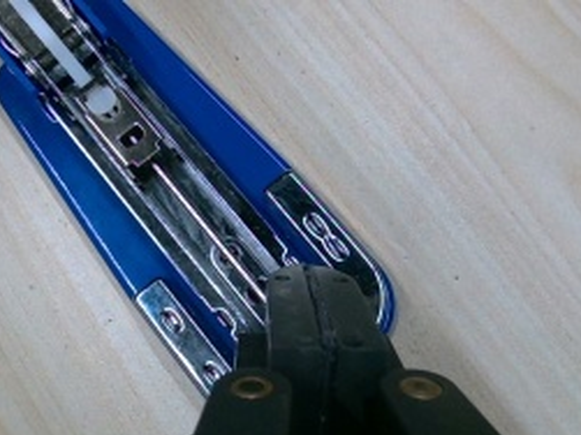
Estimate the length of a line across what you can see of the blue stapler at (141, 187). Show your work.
True span ≈ 5.2 cm
Edge pixels: (87, 229), (236, 115)
Apparent span = sqrt((236 - 87)^2 + (229 - 115)^2) = 188 px
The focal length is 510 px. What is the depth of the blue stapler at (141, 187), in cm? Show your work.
Depth = focal length * true span / apparent span = 510 * 5.2 / 188 = 14.1 cm
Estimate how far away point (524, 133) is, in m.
0.141
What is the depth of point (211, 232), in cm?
13.1
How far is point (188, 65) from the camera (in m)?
0.146
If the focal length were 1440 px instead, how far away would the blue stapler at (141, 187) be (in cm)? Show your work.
Depth = focal length * true span / apparent span = 1440 * 5.2 / 188 = 39.8 cm
